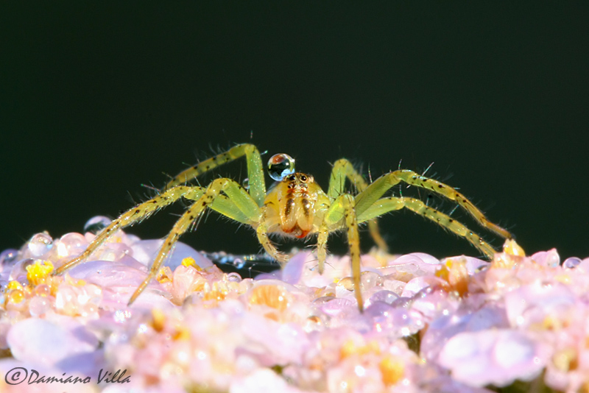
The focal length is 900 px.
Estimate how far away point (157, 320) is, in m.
0.022
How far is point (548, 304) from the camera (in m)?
0.022
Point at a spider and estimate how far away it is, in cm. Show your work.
Location: (294, 206)
Edge pixels: (54, 272), (507, 232)
Size in the image = sqrt((507 - 54)**2 + (272 - 232)**2) = 455 px
True size ~ 1.9 cm
Depth = focal length * true size / size in the image = 900 * 1.9 / 455 = 3.8 cm
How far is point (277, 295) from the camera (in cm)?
2.4
